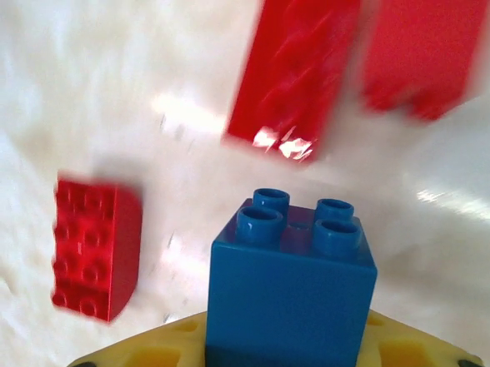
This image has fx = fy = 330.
Q1. Which side of the image, right or left, is farther from the red brick at (96,250)?
1: right
2: left
A1. 1

Q2. Numbering them 1 and 2 from the right in this photo, which gets number 1, the red brick at (96,250) or the blue brick at (287,300)?
1: the red brick
2: the blue brick
A2. 2

Q3. If the two objects were actually the same size, which would look smaller in the image, the blue brick at (287,300) or the red brick at (96,250)?
1: the blue brick
2: the red brick
A3. 2

